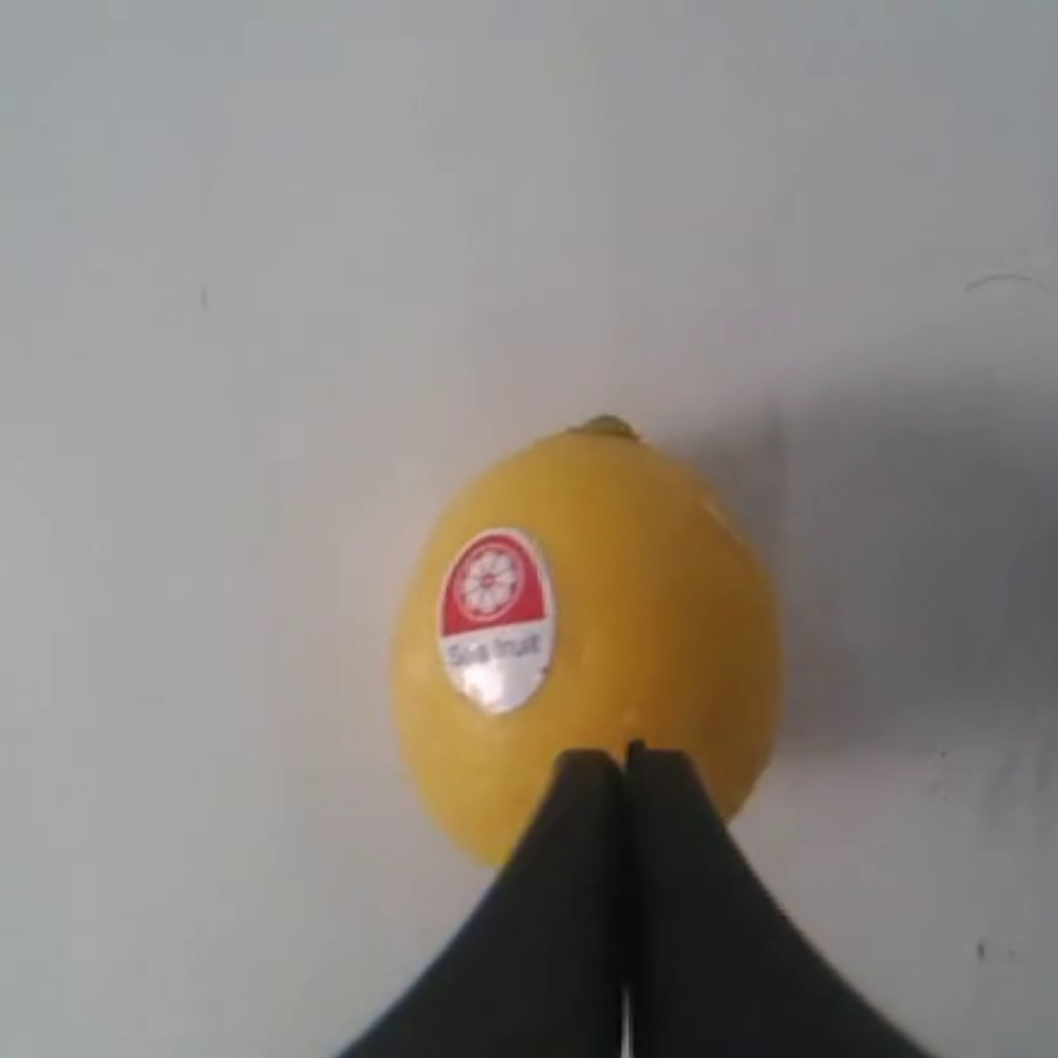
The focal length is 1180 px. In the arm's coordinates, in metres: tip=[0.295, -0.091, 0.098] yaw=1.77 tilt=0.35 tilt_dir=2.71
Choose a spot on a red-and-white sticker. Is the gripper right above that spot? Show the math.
Red-and-white sticker: pixel (495, 620)
Where the gripper would land: (569, 757)
Error right in the picture ≈ -0.009 m
Error up in the picture ≈ 0.017 m
Picture right, in the arm's axes = (cos(yaw), sin(yaw)) = (cos(1.77), sin(1.77)) = (-0.198, 0.980)
Picture up, in the arm's axes = (-sin(yaw), cos(yaw)) = (-0.980, -0.198)
Move = error right × picture right + error up × picture up = -0.009 × (-0.198, 0.980) + 0.017 × (-0.980, -0.198) = (-0.015, -0.012) m
New position = tip + move = (0.295, -0.091) + (-0.015, -0.012) = (0.280, -0.103) m
Distance to move = √((-0.015)² + (-0.012)²) = 0.019 m
Lined up (within 0.02 m)? 0.019 < 0.02, so yes
